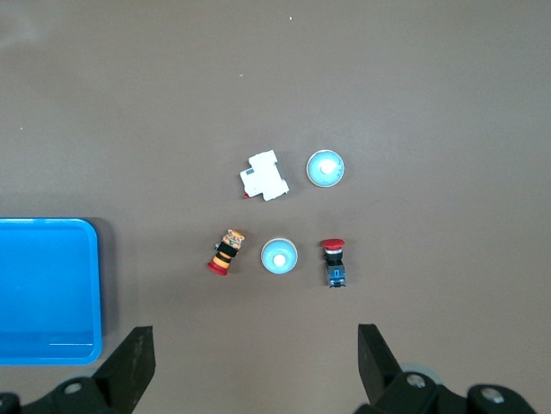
**what is distance of the point at (328,125) to the camera
Use centimeters.**
60.0 cm

**What's the distance from my viewpoint to the point at (303,30) in centimeters?**
58.8 cm

**I want to know how far the point at (291,365) is from the camera. Use centimeters.**
63.8 cm

**What's the distance to the point at (332,177) from the camera position in centimeters?**
57.3 cm

**What is the direct line distance between the point at (291,365) and the point at (317,312) in centimeters?**
11.0 cm

**Guess how far the point at (281,11) is from the lens. Use centimeters.**
58.7 cm

**what is distance of the point at (188,393) to the camera
Use centimeters.**
64.9 cm

**what depth is the point at (317,312) at
Use centimeters.**
62.8 cm

